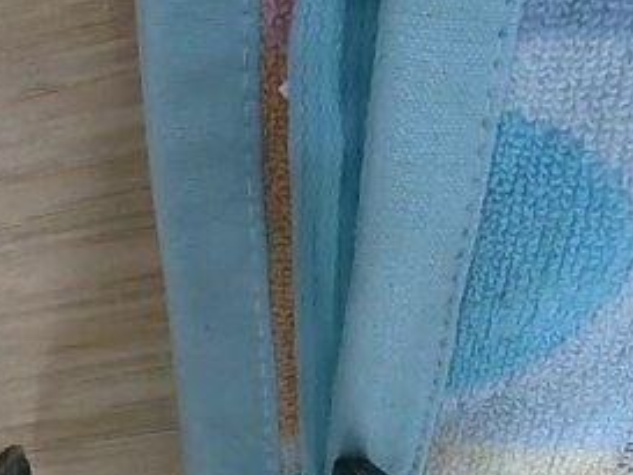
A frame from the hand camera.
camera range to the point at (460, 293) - 0.13 m
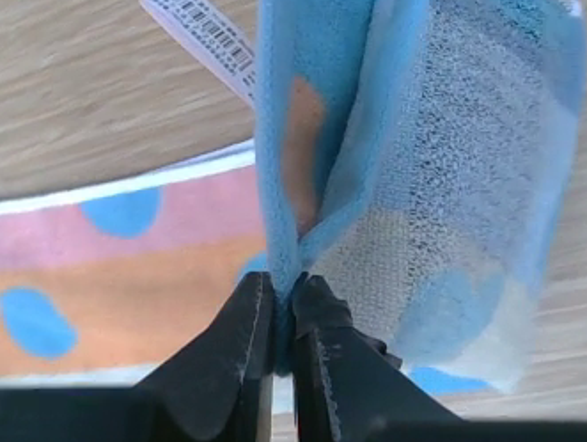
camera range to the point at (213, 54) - 0.31 m
